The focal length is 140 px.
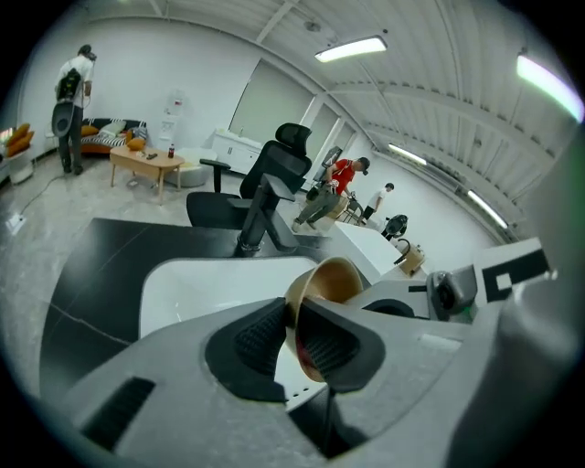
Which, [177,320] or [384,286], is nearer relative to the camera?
[384,286]

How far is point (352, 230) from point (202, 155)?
7.727ft

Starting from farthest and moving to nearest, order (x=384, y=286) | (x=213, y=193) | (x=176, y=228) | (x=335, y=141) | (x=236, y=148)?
1. (x=335, y=141)
2. (x=236, y=148)
3. (x=213, y=193)
4. (x=176, y=228)
5. (x=384, y=286)

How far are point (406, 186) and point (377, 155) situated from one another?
160.5cm

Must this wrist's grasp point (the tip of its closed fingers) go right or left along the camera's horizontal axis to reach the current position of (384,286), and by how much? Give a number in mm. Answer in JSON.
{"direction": "right", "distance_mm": 78}

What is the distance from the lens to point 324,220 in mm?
3036

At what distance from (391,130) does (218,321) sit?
4.916 m

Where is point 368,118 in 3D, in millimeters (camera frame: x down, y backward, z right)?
(-3236, -3047, 2206)

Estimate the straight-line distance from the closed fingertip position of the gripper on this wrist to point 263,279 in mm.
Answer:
226

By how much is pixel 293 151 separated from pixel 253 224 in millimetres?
833

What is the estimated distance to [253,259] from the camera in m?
0.323

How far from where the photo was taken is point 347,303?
122 millimetres

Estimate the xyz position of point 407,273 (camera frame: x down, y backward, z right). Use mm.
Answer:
(1173, -2963, 3046)

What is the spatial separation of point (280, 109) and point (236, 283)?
3654 millimetres

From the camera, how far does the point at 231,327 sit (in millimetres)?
56

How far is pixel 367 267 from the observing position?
1124 mm

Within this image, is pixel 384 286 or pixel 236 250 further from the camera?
pixel 236 250

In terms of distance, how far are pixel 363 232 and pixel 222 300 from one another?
179.9cm

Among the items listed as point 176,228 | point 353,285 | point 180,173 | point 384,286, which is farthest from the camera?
point 180,173

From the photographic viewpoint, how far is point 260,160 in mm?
1052

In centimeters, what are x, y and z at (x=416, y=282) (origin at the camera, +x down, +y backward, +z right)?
(4.6, -9.2, 10.8)

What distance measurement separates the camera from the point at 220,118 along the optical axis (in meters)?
2.072

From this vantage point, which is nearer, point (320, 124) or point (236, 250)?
point (236, 250)

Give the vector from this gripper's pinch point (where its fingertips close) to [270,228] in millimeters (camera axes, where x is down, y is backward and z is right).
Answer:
(-55, -126, -47)

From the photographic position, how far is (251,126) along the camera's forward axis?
2539mm

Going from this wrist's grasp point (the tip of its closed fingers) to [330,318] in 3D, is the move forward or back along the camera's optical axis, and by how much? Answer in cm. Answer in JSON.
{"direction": "back", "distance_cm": 4.1}

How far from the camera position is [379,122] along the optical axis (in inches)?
113.30
